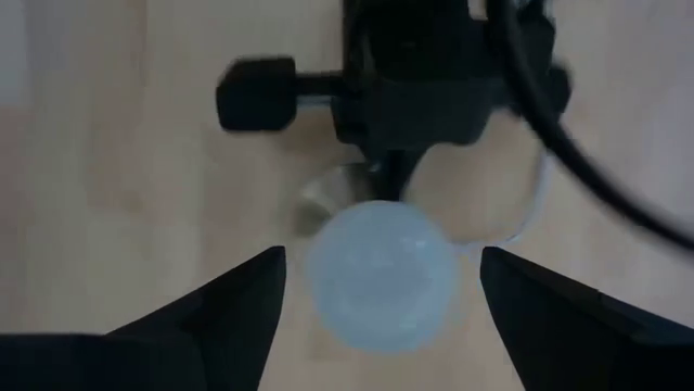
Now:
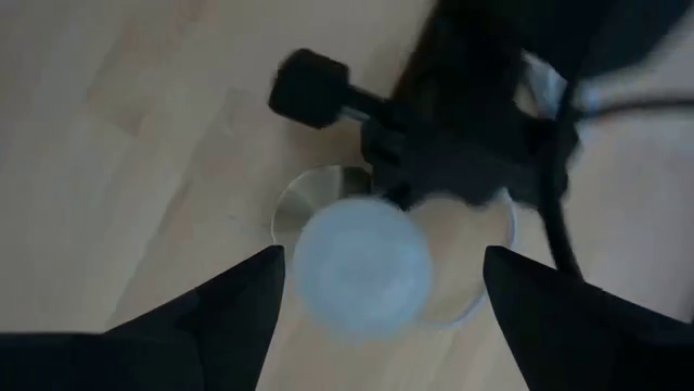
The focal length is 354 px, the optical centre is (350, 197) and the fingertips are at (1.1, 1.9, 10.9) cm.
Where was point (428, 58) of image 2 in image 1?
[352, 10]
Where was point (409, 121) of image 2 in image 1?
[360, 83]
